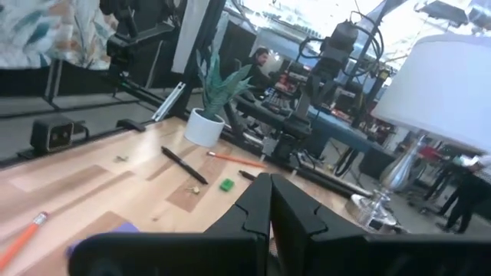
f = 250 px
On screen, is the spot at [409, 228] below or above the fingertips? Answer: below
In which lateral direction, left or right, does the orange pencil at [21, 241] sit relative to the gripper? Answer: left
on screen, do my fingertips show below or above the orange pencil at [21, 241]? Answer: above
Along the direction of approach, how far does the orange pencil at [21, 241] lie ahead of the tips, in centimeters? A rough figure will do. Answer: 10
